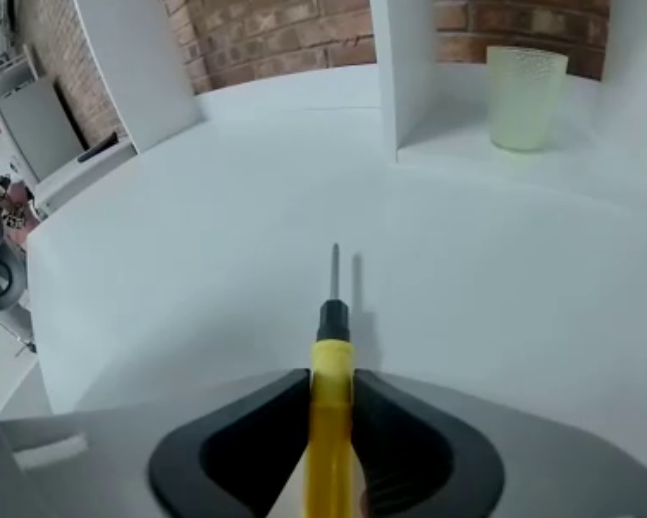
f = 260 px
**Question:** distance from camera to point 308,28?
**Answer:** 46.3 cm

**Question:** depth of the white desktop at 525,281
**Answer:** 13.5 cm

**Question:** Point 486,215 or point 236,61, which one's closer?
**Answer:** point 486,215

**Question:** depth from camera for point 243,159
**Answer:** 37.2 cm

**Question:** Estimate how far from the lens point 499,319 is.
**Answer:** 12.4 cm

